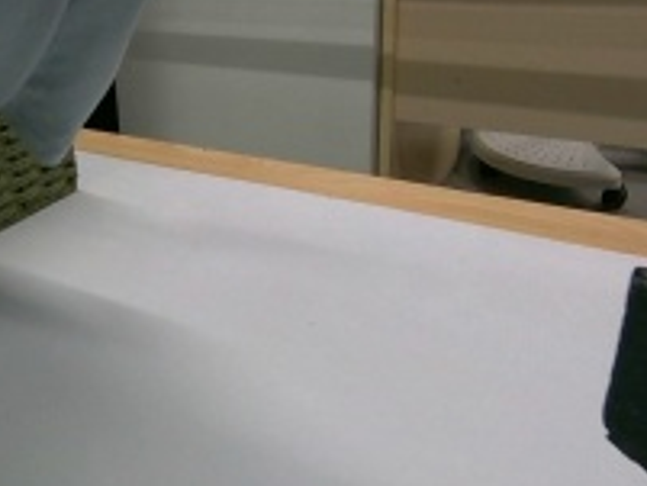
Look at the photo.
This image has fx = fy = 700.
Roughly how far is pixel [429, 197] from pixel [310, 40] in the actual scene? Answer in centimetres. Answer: 102.2 centimetres
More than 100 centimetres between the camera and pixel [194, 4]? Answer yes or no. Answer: yes
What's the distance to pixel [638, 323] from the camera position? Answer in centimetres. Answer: 9.5 centimetres
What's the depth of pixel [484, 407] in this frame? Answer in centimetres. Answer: 30.5 centimetres
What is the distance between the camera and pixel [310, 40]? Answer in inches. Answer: 58.5 inches
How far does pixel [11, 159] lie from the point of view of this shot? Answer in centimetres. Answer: 44.5 centimetres
